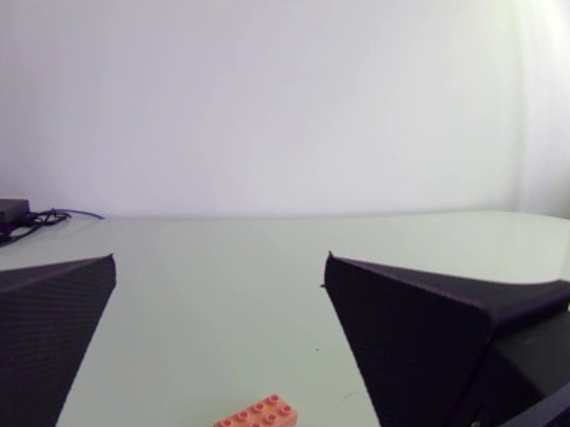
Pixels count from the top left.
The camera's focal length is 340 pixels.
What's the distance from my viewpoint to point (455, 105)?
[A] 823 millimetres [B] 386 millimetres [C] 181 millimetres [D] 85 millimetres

[A]

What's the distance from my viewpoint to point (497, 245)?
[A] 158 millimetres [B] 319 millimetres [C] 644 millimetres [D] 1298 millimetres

[C]

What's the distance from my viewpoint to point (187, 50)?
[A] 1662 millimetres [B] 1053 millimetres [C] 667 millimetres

[C]

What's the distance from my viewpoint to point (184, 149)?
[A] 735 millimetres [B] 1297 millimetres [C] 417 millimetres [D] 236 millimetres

[A]

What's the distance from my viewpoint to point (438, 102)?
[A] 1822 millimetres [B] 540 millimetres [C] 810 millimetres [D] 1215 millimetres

[C]

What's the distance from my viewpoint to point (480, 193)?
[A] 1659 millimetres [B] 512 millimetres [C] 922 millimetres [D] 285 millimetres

[C]

